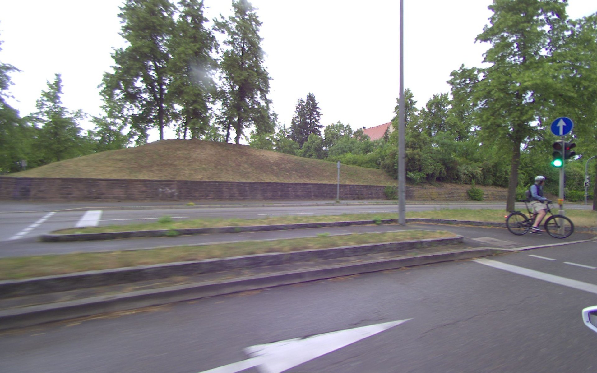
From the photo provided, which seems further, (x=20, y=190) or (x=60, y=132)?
(x=60, y=132)

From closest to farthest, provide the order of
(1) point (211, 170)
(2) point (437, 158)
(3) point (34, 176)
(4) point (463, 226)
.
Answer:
(4) point (463, 226), (3) point (34, 176), (1) point (211, 170), (2) point (437, 158)

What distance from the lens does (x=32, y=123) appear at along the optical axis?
31.1 m

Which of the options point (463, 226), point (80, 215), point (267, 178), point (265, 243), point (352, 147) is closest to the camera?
point (265, 243)

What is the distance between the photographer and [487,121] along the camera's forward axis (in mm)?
11859

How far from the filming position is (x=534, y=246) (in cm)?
822

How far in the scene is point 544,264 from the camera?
643cm

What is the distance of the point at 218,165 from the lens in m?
22.8

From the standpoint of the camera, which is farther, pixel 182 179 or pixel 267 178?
pixel 267 178

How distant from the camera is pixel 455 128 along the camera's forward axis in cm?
5159

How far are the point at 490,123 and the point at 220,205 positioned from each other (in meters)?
12.9

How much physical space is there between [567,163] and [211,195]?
51.2m

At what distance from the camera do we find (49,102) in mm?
33731

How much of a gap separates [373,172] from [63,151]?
35260mm

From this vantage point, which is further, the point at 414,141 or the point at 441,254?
the point at 414,141

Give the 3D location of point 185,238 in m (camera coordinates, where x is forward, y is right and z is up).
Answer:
(7.13, -2.68, -1.12)

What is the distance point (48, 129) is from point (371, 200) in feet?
111

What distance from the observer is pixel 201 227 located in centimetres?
785

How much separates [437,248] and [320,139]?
150ft

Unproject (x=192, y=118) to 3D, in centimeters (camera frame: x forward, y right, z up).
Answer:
(2350, -834, 518)

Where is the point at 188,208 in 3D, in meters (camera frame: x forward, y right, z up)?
(15.20, -5.57, -0.93)

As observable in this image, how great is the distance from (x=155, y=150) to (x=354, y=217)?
17.8 metres

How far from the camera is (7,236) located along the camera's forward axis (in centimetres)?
790
